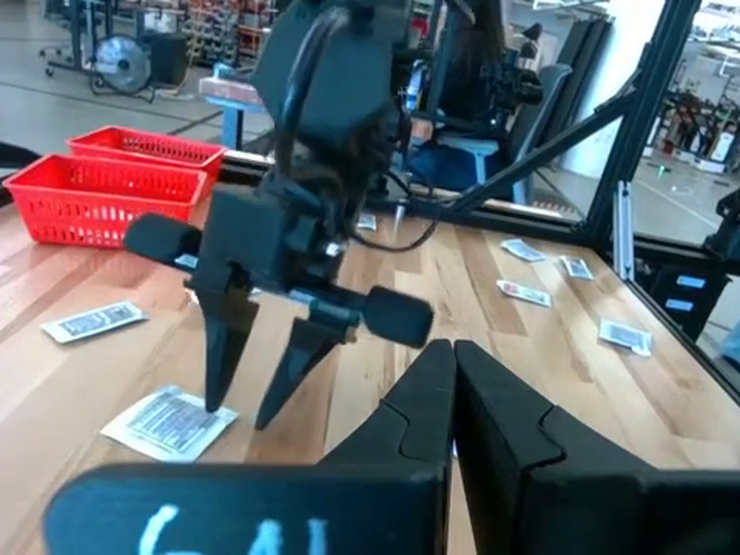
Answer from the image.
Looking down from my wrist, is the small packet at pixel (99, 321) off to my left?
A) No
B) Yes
B
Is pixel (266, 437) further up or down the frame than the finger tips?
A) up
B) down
B
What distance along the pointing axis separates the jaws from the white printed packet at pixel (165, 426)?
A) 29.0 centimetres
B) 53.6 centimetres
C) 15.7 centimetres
C
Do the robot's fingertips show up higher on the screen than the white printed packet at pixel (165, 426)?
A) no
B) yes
B
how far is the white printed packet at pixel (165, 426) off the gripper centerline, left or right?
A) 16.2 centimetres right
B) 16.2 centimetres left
B
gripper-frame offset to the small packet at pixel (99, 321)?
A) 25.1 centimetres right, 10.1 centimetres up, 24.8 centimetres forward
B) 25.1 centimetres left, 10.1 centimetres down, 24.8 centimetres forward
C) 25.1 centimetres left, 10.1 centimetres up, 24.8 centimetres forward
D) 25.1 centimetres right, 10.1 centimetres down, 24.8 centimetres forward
B
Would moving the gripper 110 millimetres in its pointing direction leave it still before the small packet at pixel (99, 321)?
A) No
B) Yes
B
